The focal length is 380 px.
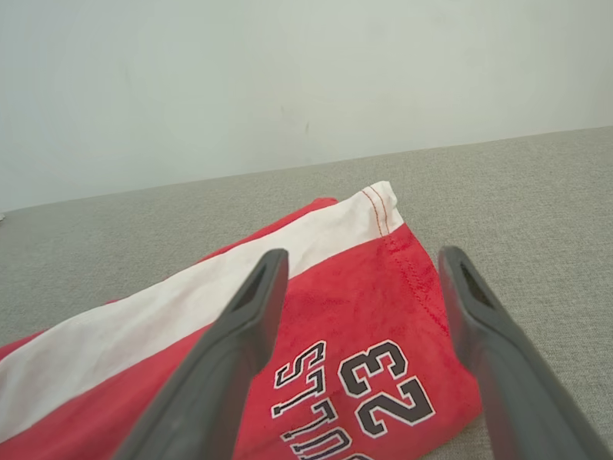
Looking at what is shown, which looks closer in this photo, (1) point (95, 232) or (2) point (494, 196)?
(2) point (494, 196)

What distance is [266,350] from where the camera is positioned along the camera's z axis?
92mm

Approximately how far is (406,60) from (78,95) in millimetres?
544

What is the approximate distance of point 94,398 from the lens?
0.652 feet

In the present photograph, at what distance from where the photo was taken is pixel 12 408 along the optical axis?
0.208 m

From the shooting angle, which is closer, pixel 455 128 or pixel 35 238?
pixel 35 238

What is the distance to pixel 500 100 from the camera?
553 mm

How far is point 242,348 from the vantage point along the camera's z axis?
8.5 centimetres

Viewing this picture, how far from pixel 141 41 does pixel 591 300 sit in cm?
68.8

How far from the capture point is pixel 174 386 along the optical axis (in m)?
0.073

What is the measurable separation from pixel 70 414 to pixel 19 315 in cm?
16.6

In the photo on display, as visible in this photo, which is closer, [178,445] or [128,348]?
[178,445]

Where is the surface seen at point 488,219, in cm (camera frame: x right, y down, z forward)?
(14.1, -0.9, 27.2)

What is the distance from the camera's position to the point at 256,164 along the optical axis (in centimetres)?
69.6

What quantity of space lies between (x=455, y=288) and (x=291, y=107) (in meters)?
0.590

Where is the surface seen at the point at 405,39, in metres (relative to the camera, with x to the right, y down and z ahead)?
(0.146, -0.282, 0.545)

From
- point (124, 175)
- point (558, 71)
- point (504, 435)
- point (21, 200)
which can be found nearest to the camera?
point (504, 435)

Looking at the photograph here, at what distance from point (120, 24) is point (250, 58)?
0.654 ft

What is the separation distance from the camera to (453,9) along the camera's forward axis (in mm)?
513

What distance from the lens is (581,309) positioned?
0.185m

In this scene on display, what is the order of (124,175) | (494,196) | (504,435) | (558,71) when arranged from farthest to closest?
(124,175) > (558,71) > (494,196) > (504,435)

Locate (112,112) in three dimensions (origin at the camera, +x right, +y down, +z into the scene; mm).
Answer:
(-320, -197, 701)

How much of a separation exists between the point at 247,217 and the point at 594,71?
55.5cm
